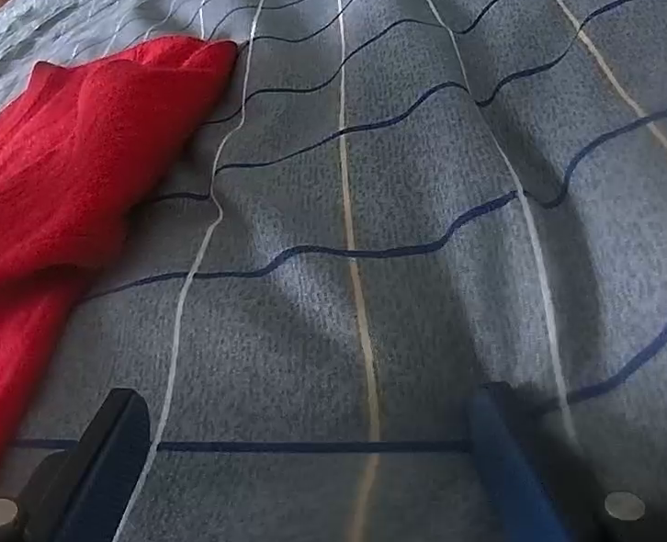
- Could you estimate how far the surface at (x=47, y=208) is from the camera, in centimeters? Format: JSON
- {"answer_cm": 18.2}
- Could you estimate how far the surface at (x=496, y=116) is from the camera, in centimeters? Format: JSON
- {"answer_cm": 15.4}
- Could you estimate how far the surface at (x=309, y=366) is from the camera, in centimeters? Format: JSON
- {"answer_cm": 11.4}
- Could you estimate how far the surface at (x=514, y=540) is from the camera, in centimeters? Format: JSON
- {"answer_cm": 7.7}
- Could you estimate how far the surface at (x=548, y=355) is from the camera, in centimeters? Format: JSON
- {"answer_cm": 9.5}
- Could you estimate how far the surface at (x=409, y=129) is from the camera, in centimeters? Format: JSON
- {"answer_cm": 16.3}
